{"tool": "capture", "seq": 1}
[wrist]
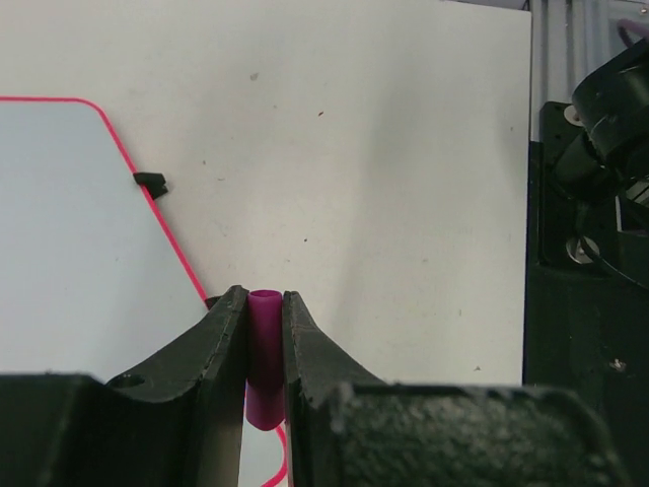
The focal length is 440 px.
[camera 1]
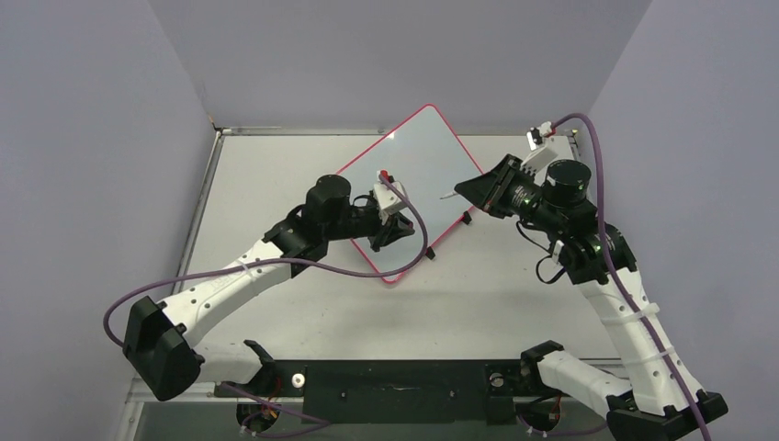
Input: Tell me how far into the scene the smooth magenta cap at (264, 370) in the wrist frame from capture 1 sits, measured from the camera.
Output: about 13.0 centimeters
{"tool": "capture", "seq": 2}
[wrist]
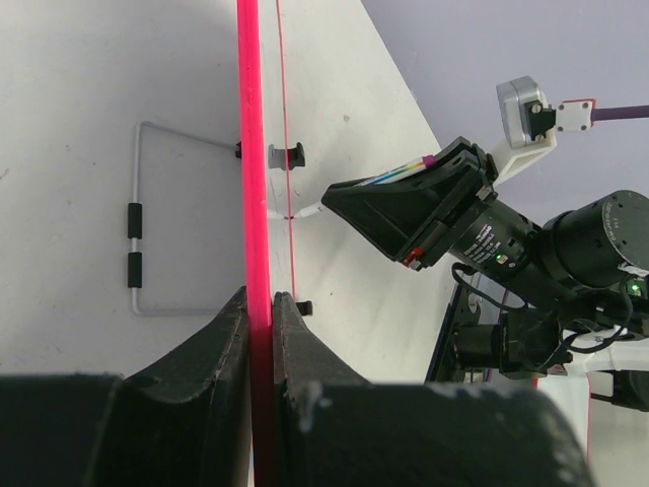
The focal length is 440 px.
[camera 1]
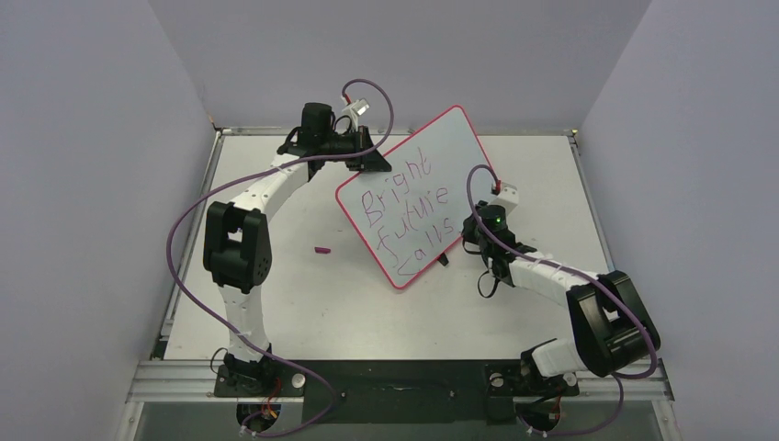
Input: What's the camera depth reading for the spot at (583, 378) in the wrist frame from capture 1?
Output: about 39.3 centimeters
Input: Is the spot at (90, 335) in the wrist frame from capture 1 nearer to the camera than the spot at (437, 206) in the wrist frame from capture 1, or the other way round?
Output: the spot at (90, 335) in the wrist frame from capture 1
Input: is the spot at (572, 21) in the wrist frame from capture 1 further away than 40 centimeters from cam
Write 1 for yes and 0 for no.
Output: 1
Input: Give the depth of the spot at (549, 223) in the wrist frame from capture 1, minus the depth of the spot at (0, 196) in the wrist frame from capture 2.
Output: 20.2 centimeters
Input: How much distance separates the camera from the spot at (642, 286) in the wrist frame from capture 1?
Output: about 42.9 centimeters
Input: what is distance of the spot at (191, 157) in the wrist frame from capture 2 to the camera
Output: about 36.3 centimeters
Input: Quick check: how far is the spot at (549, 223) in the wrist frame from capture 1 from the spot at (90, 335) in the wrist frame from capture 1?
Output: about 42.6 centimeters
